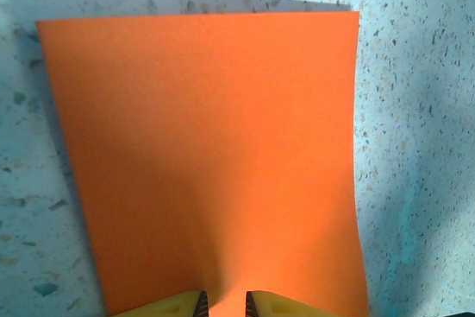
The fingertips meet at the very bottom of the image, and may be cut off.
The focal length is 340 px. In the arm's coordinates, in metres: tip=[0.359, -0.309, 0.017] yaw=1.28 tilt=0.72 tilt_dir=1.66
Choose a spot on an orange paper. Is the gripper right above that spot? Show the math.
Orange paper: pixel (208, 123)
Where the gripper would land: (214, 299)
Error right in the picture ≈ -0.004 m
Error up in the picture ≈ 0.050 m
Picture right, in the arm's axes = (cos(yaw), sin(yaw)) = (cos(1.28), sin(1.28)) = (0.287, 0.958)
Picture up, in the arm's axes = (-sin(yaw), cos(yaw)) = (-0.958, 0.287)
Move = error right × picture right + error up × picture up = -0.004 × (0.287, 0.958) + 0.050 × (-0.958, 0.287) = (-0.049, 0.011) m
New position = tip + move = (0.359, -0.309) + (-0.049, 0.011) = (0.310, -0.298) m
Distance to move = √((-0.049)² + 0.011²) = 0.050 m
Lined up (within 0.02 m)? 0.050 ≥ 0.02, so no
